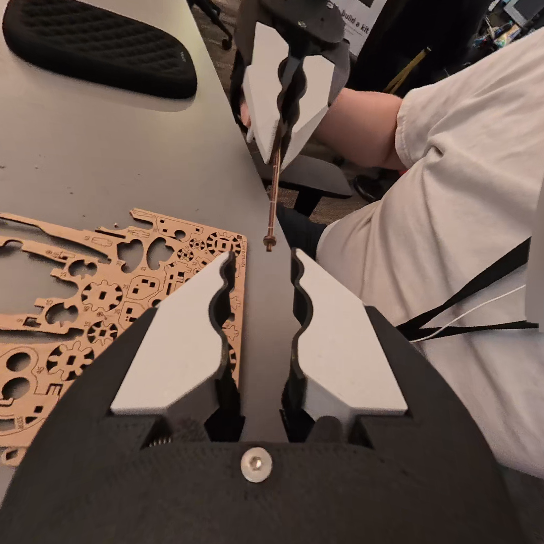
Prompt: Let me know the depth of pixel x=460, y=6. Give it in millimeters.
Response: 1064 millimeters

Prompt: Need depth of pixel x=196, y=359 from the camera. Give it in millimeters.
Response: 74 millimeters

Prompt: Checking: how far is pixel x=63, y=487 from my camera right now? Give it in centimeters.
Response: 4.9 centimeters

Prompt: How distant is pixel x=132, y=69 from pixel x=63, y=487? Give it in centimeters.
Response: 36.4 centimeters

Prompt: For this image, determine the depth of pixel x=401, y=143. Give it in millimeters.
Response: 375 millimeters

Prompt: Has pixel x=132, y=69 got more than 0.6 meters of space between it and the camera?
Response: nope

